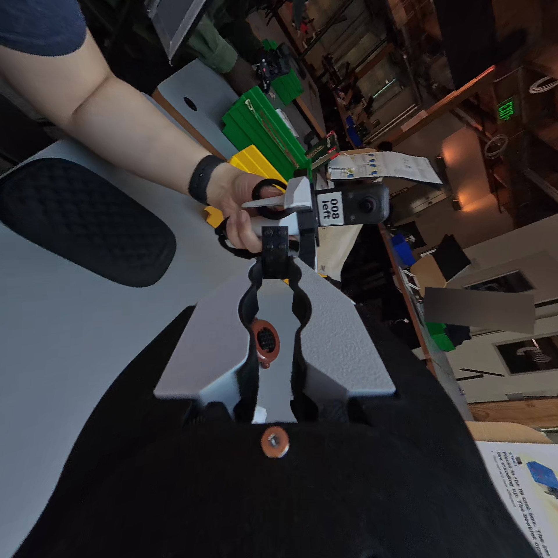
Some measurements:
Compute the depth of the small black studded brick at column 274, row 249 in camera coordinates. (Unit: m)
=> That's 0.140 m.
Compute the depth of pixel column 49, row 208 in camera coordinates. (Unit: m)
=> That's 0.262 m.
Compute the depth of pixel column 161, row 310 in camera coordinates. (Unit: m)
=> That's 0.329 m.
Compute the depth of pixel column 1, row 380 in camera coordinates. (Unit: m)
=> That's 0.201 m.
